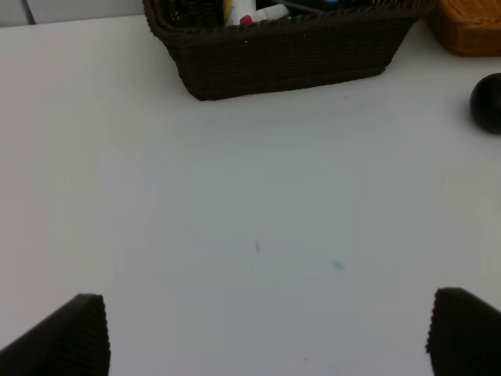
> How far must the jaws travel forward to reach the level of the dark basket at column 290, row 47? Round it.
16 inches forward.
> From the wrist camera, does the dark basket at column 290, row 47 show up left or right of the gripper?
For the dark basket at column 290, row 47, it's right.
